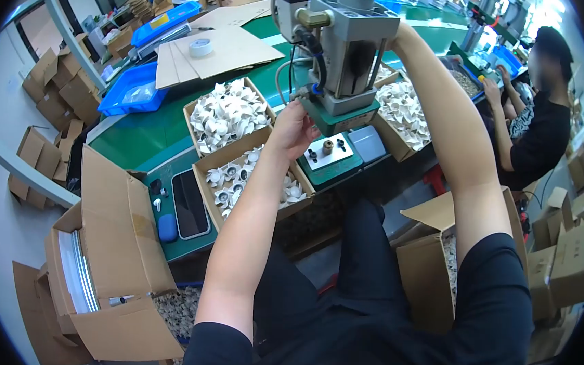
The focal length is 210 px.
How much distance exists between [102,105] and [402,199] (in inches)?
65.83

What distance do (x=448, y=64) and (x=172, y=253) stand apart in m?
1.237

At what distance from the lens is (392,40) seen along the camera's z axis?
22.8cm

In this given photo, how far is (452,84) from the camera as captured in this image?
200mm

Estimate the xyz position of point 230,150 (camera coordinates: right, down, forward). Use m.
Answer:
(-0.147, -0.077, 0.490)

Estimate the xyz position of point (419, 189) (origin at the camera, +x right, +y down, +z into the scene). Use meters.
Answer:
(0.833, 0.049, 1.201)

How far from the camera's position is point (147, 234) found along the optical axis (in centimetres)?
35.8

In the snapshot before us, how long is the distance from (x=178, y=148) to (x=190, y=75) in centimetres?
23.9

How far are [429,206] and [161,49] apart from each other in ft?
3.862

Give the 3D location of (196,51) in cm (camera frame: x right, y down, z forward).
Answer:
(-34.8, -47.3, 59.8)

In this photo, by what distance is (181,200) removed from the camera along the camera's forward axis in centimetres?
44.8

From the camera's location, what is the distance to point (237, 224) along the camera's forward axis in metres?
0.314

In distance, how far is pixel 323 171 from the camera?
435 millimetres

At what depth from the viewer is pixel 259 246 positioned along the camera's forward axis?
325 millimetres

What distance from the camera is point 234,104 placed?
1.462ft

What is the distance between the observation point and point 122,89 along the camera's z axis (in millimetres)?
691

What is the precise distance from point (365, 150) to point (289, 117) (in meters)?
0.216

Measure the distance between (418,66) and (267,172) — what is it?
0.291 meters
